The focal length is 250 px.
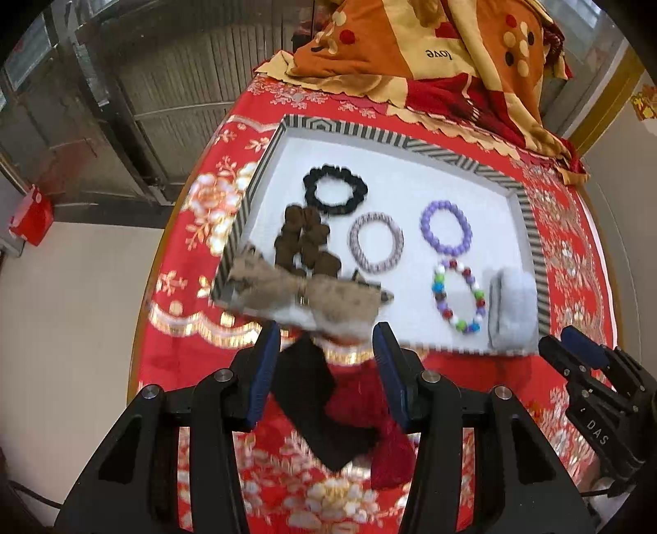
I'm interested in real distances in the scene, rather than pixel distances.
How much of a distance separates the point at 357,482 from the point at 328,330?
0.476ft

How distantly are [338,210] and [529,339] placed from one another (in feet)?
0.761

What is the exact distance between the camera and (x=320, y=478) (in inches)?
6.28

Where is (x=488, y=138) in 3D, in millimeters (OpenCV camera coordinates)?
(294, -235, 342)

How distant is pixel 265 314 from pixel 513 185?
345 mm

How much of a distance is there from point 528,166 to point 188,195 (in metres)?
0.558

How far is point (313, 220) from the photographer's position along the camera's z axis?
219 millimetres

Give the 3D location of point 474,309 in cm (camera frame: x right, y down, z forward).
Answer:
(15.1, 4.1, 22.2)

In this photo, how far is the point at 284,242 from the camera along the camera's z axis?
21.2 cm

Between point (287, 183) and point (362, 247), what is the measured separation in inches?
4.17

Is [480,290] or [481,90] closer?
[480,290]

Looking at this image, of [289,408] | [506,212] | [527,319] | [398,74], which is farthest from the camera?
[398,74]

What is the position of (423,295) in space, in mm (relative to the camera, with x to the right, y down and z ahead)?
(92, 25, 223)

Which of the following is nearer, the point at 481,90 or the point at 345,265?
the point at 345,265

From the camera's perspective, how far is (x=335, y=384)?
16.7 centimetres

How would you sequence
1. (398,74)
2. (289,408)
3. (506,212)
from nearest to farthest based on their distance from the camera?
(289,408)
(506,212)
(398,74)

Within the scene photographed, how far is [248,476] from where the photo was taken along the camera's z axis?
0.154 metres

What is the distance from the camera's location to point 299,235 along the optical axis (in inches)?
8.51

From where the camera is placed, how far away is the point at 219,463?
0.044m

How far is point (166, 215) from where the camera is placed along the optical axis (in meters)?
1.133

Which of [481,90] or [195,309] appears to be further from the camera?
[481,90]

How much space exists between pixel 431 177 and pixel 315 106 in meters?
0.201

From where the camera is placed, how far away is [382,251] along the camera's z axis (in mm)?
237
